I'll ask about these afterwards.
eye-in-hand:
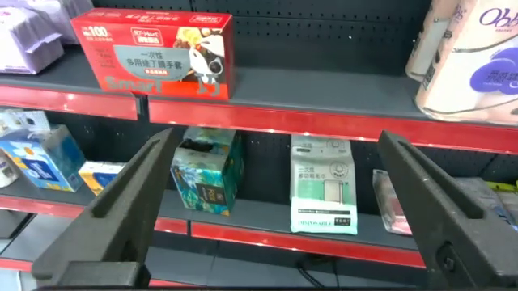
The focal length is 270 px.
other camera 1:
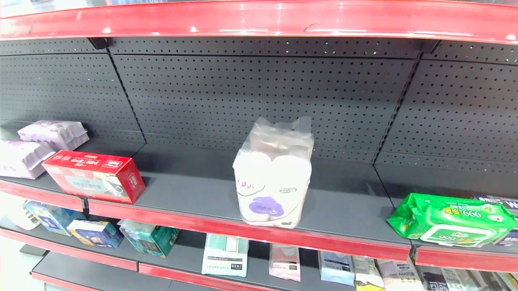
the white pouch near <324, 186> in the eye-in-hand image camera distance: 69.7 centimetres
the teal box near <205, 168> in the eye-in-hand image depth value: 60.1 centimetres
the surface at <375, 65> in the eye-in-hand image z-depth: 54.3 centimetres
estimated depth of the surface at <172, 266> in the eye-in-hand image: 92.0 centimetres
